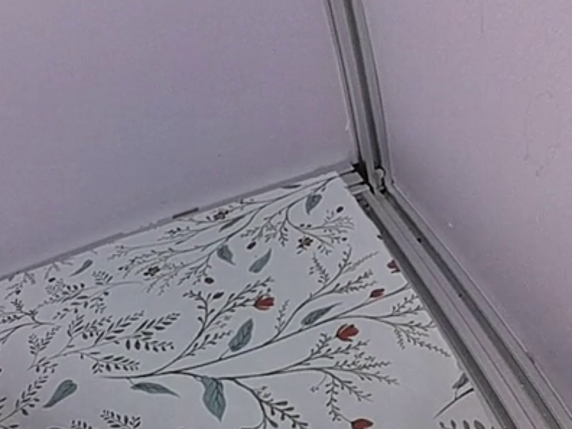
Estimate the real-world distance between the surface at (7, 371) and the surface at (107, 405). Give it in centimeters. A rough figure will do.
Roughly 12 centimeters.
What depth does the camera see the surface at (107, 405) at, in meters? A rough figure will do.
Roughly 0.32 meters.
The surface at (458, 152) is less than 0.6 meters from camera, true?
Yes.
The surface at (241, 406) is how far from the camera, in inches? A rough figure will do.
Roughly 12 inches.
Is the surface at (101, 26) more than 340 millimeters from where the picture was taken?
Yes.
